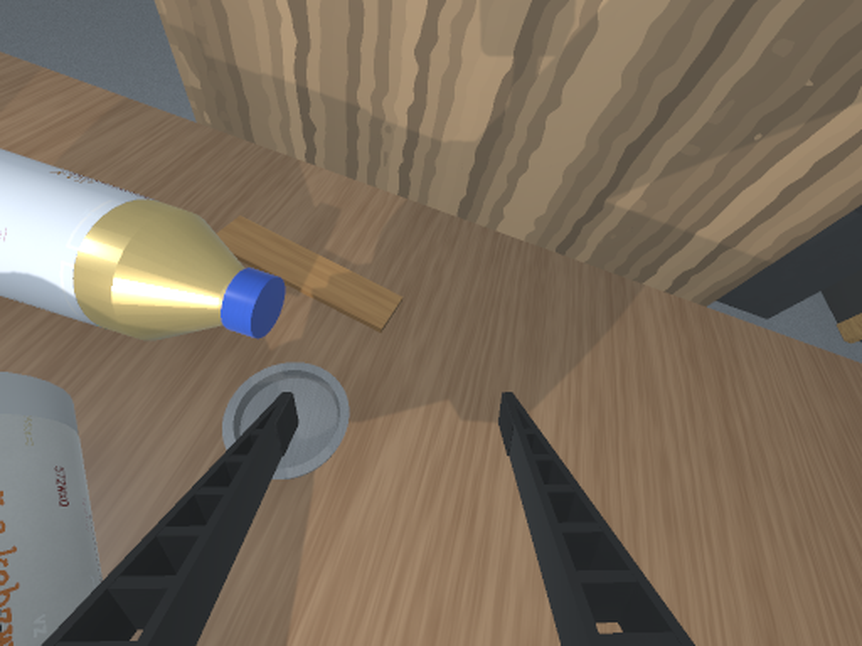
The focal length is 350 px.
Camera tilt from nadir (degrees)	35
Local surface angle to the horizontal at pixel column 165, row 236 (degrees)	31
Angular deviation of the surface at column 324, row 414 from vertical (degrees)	90
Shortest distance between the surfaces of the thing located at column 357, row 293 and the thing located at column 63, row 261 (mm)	18
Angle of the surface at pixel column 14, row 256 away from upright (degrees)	40
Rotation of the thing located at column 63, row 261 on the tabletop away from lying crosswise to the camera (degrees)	14
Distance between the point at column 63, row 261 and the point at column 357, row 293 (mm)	121
